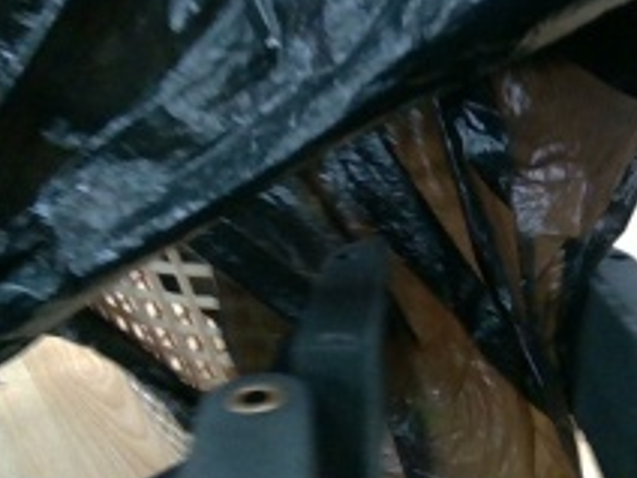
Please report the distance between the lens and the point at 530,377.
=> 9.4 cm, roughly.
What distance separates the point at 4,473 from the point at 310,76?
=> They're about 42.0 cm apart.
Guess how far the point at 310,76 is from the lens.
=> The camera is 7.0 cm from the point at 310,76.
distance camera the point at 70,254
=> I'd say 8.5 cm.
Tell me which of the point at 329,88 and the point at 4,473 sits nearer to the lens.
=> I'd say the point at 329,88.
